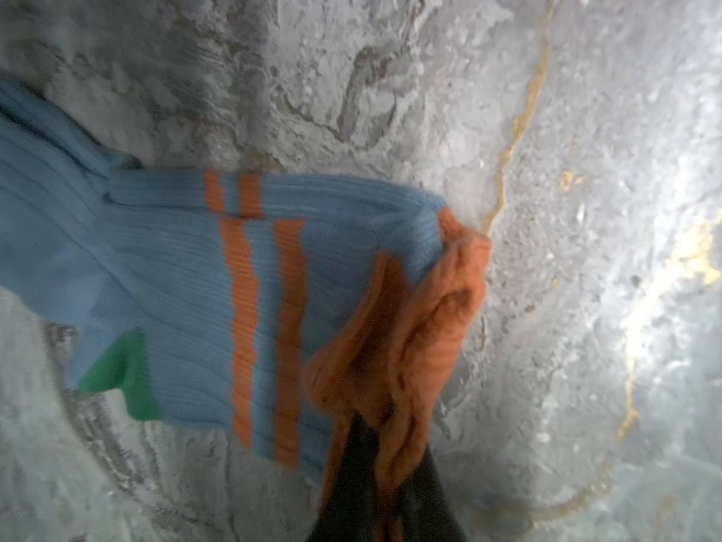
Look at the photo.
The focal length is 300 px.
My fingers reach the light blue sock at (190, 282) once I move 7.7 centimeters to the left, 2.5 centimeters up and 4.1 centimeters forward.
